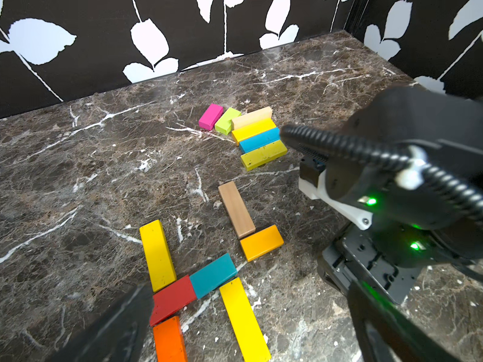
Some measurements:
Guess the length of the short yellow block @ (263, 242). (Unit: cm) Format: JSON
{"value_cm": 5.9}
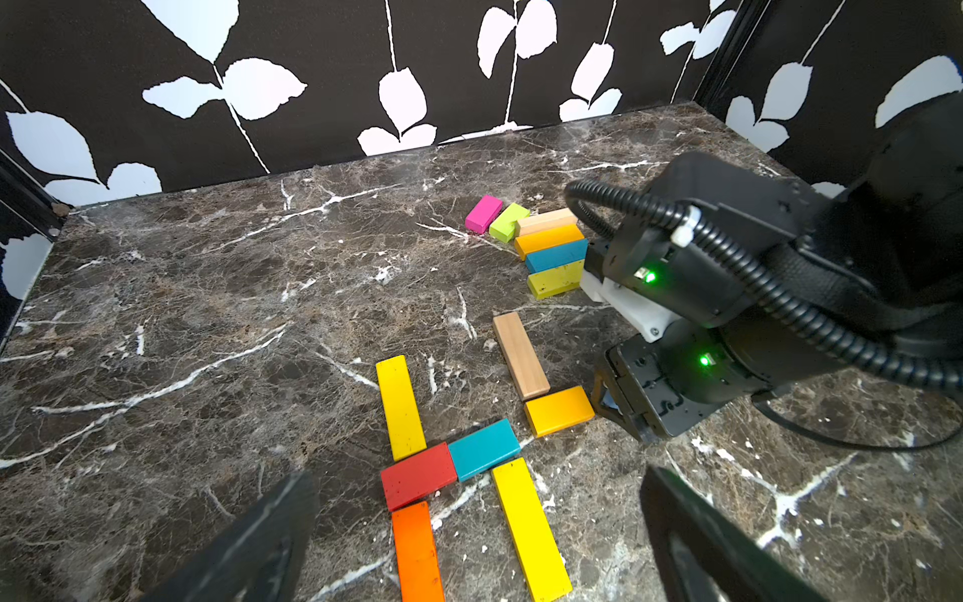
Guess the length of the light blue block @ (489, 446). (Unit: cm) Format: JSON
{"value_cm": 5.7}
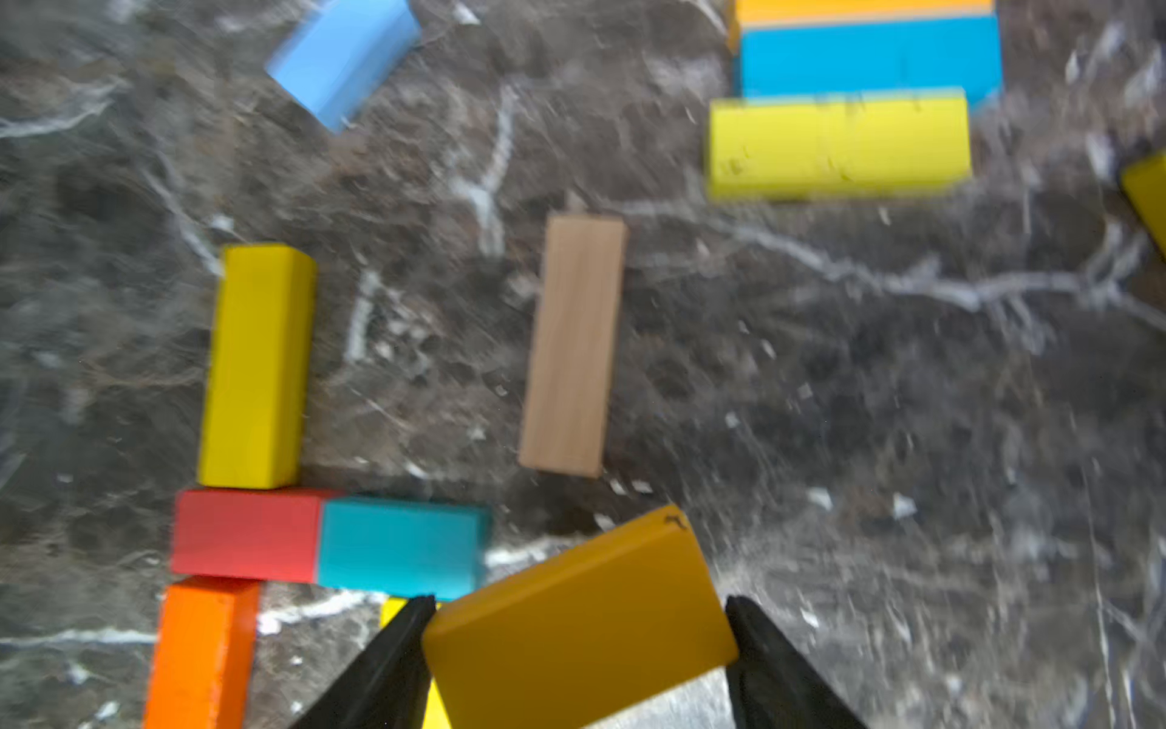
Guess the length of the long yellow block @ (888, 145). (Unit: cm) Format: JSON
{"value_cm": 9.1}
